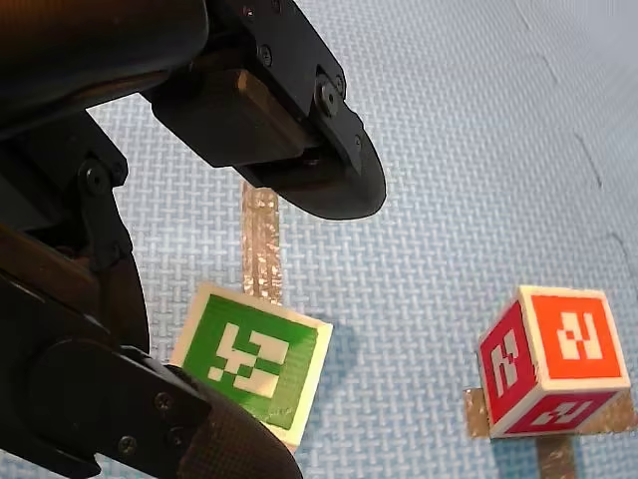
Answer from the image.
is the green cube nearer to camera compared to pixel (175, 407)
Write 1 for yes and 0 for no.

0

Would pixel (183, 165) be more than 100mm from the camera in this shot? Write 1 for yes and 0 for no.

1

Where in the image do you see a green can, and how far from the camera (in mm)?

Not in view.

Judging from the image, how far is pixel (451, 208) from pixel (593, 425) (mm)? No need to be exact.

96

